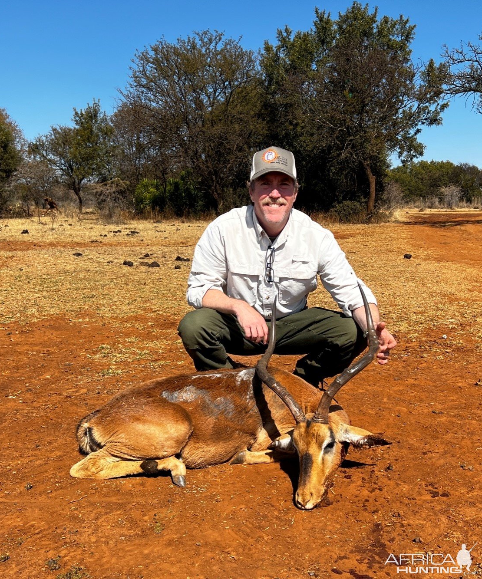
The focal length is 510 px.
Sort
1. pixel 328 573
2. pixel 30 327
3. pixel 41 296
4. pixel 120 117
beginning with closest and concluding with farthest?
pixel 328 573 < pixel 30 327 < pixel 41 296 < pixel 120 117

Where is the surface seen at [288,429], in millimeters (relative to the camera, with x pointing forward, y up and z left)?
(4243, -1157, -390)

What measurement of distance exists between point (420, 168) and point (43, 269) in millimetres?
52280

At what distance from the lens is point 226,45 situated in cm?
2881

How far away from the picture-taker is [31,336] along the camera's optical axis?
723 centimetres

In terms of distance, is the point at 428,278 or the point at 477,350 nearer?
the point at 477,350

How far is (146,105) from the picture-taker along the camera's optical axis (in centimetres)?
2828

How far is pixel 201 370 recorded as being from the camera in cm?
495

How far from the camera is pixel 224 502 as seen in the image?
11.4 feet

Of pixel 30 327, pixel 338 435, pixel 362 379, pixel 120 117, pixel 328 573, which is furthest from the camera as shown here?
pixel 120 117

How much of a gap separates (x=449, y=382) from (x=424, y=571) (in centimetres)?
296

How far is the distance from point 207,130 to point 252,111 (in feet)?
9.77

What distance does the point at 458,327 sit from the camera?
7485 millimetres

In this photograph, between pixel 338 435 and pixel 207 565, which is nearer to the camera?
pixel 207 565

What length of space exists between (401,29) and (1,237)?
76.1 feet

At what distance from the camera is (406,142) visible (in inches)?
1005

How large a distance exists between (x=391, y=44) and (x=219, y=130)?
33.8ft

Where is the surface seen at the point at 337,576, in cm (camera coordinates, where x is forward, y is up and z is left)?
(282, -158, -53)

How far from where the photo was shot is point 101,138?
35.0 m

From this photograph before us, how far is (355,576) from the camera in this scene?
2825mm

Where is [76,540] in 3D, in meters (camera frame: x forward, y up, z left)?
(3.03, -1.48, 0.97)

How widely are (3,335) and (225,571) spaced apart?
5569mm
